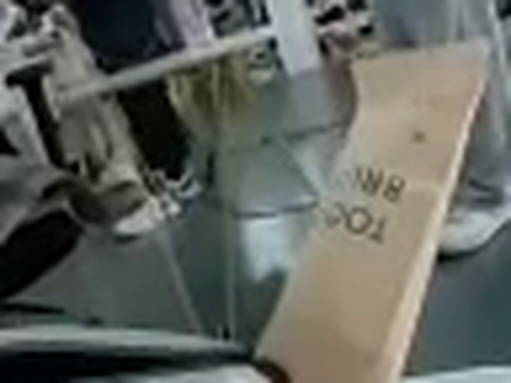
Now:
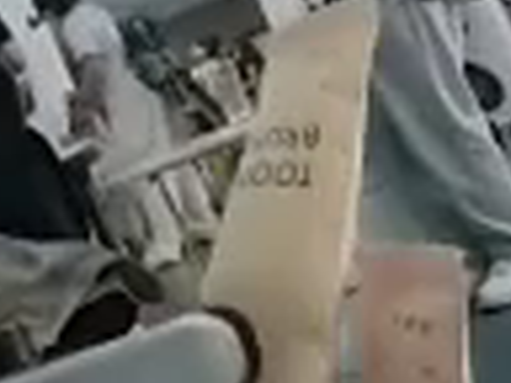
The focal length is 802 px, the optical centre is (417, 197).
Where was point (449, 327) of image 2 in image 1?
moved
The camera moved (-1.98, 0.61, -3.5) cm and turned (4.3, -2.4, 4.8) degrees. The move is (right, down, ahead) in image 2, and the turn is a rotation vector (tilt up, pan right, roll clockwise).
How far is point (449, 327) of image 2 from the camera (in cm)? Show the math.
In image 1: it moved, so can't triangulate
Depth ≈ 19.8 cm
